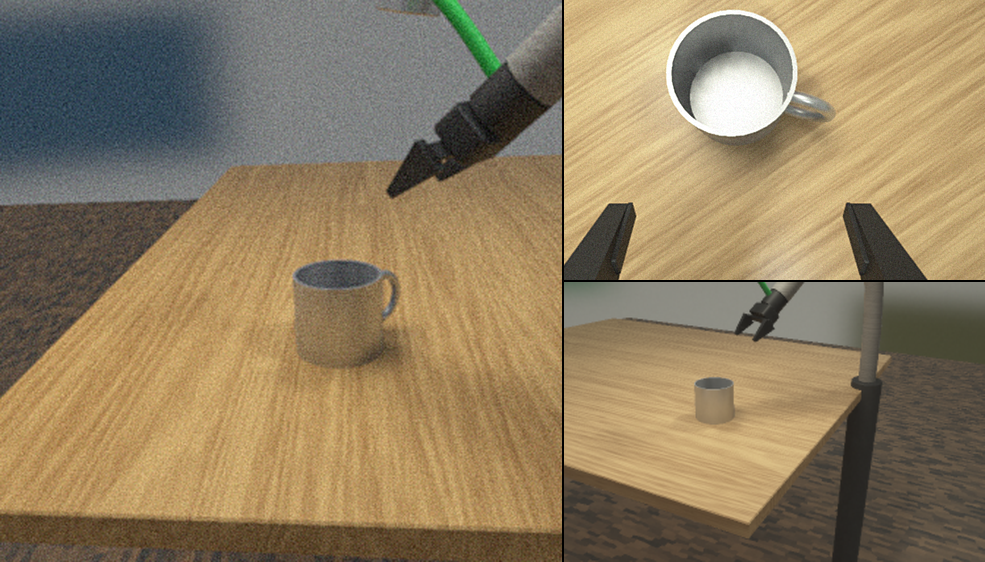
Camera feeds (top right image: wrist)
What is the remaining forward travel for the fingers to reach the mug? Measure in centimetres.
About 19.2 cm.

